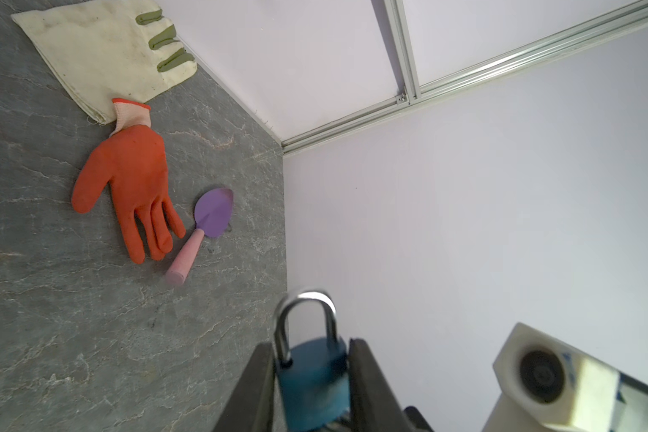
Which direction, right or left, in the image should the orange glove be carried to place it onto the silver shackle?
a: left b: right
b
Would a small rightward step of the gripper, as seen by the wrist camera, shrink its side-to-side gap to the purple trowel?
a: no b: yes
a
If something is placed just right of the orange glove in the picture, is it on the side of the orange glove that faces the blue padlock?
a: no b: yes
b
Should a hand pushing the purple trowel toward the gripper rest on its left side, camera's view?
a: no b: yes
b
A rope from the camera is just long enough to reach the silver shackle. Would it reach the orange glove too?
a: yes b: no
b
